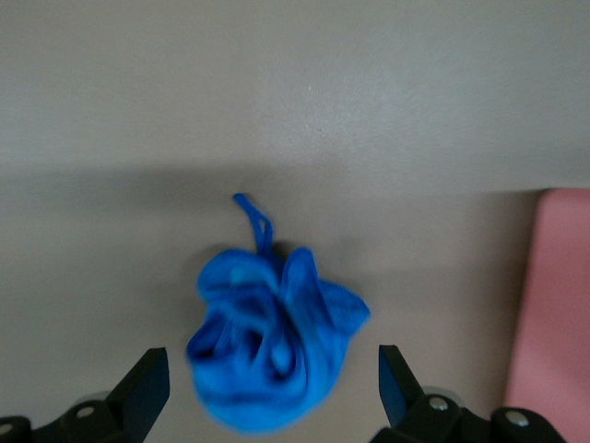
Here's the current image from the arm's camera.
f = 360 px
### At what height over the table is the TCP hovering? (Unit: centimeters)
9.0

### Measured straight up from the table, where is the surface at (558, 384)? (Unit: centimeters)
5.0

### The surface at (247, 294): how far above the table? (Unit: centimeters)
3.5

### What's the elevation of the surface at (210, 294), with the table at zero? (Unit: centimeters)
2.9

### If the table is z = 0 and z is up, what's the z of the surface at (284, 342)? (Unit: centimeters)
4.4

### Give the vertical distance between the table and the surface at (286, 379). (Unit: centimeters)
4.2

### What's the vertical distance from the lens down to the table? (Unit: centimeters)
23.8

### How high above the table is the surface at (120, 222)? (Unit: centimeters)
0.0

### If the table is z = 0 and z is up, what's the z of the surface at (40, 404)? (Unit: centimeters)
0.0

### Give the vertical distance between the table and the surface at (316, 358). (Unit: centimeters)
4.3

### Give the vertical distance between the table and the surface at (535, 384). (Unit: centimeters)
3.3

